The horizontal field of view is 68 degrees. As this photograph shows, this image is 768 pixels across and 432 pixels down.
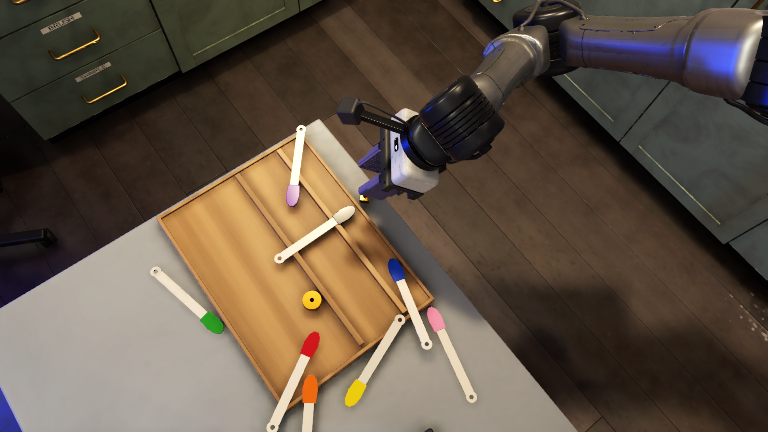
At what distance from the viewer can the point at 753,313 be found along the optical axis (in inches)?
65.75

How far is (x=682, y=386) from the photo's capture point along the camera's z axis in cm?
157.5

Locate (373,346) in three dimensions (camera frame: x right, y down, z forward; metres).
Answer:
(-0.014, 0.168, 0.733)

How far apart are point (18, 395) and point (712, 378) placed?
1.65m

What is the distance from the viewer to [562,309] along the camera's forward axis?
1.64m

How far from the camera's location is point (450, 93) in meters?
0.60

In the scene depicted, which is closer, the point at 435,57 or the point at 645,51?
the point at 645,51

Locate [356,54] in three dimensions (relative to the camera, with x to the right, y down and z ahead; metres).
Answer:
(-0.095, -0.559, 1.967)

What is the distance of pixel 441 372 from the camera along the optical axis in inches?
28.77

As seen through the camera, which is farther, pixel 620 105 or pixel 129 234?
pixel 620 105

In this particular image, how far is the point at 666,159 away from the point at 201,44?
1425 millimetres

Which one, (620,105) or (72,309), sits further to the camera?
(620,105)

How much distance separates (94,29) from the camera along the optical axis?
1.46 meters

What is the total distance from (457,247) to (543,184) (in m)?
0.36

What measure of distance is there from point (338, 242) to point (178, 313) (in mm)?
229

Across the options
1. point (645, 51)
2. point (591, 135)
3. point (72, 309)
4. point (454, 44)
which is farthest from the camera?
point (454, 44)

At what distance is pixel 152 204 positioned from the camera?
5.593ft

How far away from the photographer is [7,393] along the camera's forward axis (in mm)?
693

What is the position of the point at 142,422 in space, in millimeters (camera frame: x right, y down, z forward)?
(-292, 250, 688)

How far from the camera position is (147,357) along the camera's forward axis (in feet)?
2.36

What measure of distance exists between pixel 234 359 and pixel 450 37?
159.0cm

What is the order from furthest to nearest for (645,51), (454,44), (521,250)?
(454,44), (521,250), (645,51)

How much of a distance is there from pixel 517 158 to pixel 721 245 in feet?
2.21
